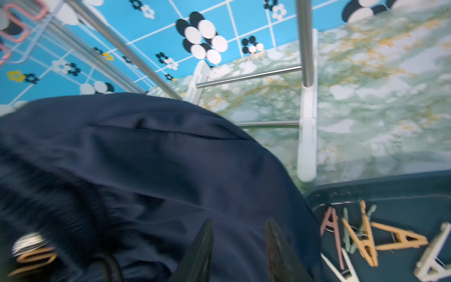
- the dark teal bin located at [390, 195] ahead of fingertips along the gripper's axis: 119 millimetres
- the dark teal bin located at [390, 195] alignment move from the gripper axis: 239 millimetres right and 95 millimetres down
